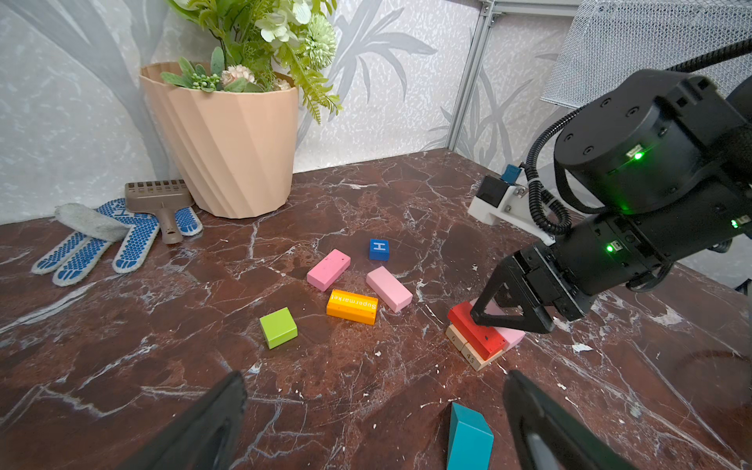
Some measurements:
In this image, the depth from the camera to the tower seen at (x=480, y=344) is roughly 0.284 meters.
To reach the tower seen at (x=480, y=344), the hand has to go right.
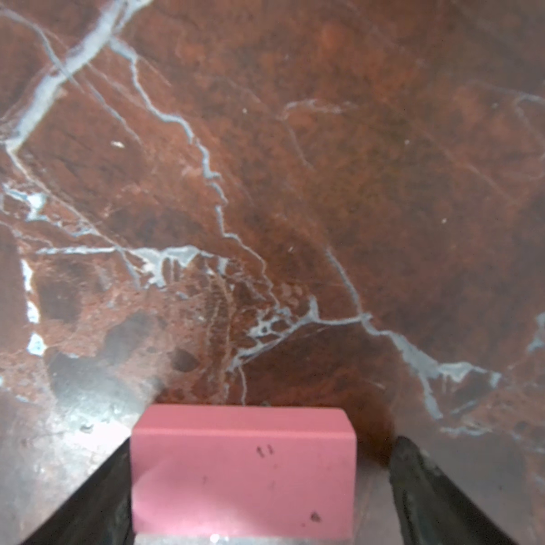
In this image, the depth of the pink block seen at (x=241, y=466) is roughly 0.082 meters.
